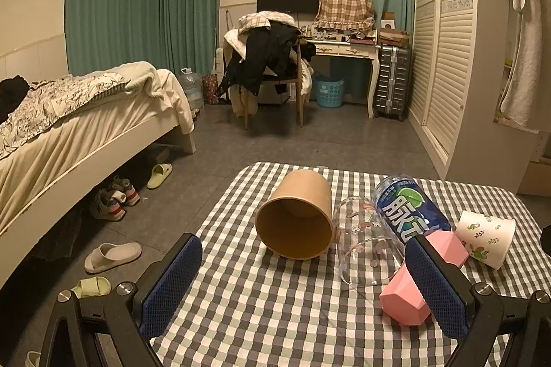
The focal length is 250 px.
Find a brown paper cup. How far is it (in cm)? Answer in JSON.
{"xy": [295, 220], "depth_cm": 32.3}
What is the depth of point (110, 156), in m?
0.87
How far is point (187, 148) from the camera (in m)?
1.54
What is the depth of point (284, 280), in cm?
24.7
